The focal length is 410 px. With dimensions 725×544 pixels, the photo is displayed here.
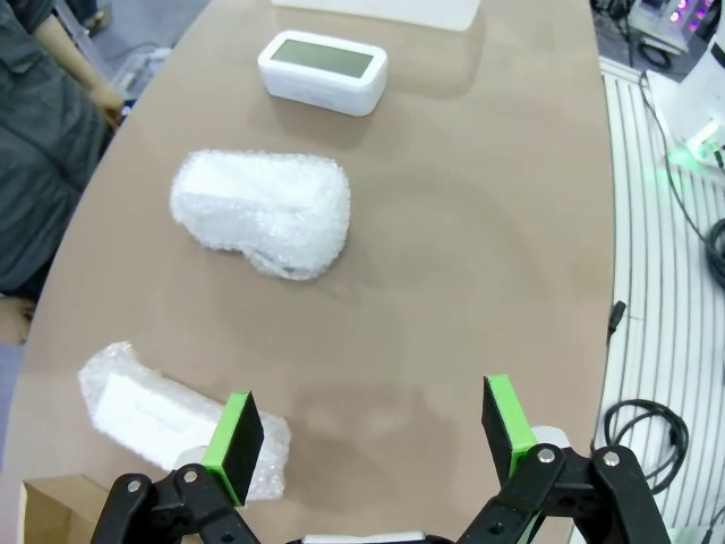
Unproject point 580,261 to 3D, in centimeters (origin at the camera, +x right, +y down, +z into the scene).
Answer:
(21.3, -1.7, 37.2)

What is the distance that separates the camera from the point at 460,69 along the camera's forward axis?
449 mm

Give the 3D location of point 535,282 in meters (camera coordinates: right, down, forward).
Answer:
(0.159, 0.004, 0.366)

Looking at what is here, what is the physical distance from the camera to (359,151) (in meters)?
0.412

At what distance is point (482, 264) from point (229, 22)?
0.485 metres

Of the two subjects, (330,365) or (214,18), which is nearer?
(330,365)

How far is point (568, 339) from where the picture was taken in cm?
34.8

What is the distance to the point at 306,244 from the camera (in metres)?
0.306

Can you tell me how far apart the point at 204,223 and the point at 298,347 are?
133 millimetres

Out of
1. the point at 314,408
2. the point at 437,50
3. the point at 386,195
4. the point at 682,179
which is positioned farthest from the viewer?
the point at 682,179

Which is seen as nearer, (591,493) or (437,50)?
(591,493)

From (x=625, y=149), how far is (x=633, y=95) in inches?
6.20

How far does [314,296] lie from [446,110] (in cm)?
25.2

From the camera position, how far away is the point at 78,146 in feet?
1.534

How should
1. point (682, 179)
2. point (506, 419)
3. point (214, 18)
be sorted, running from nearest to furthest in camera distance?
point (506, 419) → point (214, 18) → point (682, 179)

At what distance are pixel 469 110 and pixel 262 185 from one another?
10.16 inches

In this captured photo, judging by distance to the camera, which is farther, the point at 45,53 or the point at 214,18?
the point at 214,18

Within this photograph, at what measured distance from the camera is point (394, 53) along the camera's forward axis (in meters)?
0.458

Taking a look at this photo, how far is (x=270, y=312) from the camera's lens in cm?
36.2

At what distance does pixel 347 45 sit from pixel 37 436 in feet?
1.811

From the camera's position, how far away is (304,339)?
354mm

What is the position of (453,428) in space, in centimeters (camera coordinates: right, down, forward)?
(7.4, 12.7, 32.8)

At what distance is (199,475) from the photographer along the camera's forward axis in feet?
0.309
